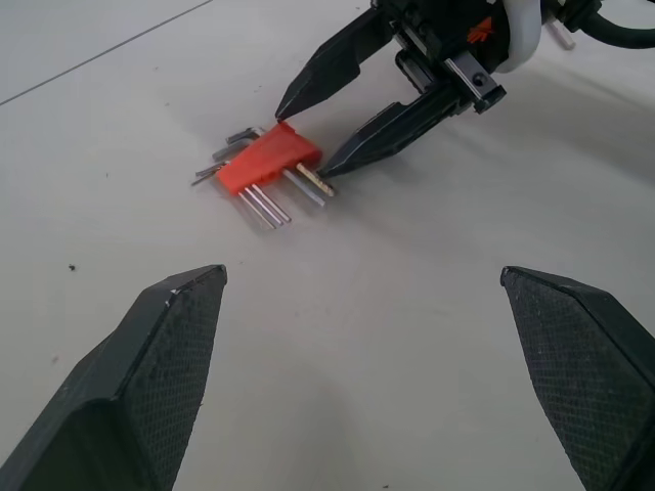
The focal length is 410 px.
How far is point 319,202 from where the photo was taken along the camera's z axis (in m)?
0.186

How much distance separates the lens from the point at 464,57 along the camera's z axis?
6.59 inches

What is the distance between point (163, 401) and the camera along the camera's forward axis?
0.066 metres

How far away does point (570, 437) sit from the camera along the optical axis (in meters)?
0.075

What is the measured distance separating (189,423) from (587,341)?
0.244 feet

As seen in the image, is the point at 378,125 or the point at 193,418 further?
the point at 378,125

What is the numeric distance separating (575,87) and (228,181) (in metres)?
0.219

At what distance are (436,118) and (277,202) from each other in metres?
0.080

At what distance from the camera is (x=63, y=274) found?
0.157 meters

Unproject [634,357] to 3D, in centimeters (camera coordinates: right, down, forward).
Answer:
(4.6, 1.7, 6.1)

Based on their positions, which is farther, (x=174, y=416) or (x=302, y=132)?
(x=302, y=132)

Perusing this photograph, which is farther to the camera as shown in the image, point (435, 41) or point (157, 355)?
point (435, 41)

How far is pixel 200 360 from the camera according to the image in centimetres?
8.3

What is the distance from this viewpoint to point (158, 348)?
0.211 ft

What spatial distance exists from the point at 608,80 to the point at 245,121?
0.231 meters

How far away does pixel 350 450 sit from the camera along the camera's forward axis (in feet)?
0.401

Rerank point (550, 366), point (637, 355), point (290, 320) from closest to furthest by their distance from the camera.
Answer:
point (637, 355)
point (550, 366)
point (290, 320)

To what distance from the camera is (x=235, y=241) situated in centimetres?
17.3

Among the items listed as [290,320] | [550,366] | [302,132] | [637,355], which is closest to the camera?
[637,355]

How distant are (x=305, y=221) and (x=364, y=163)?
39 mm

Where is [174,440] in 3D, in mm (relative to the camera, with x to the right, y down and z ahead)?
(-27, 34, 69)

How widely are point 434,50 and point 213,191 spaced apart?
0.115 m

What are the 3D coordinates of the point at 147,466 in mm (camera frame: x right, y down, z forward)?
(-28, 34, 61)
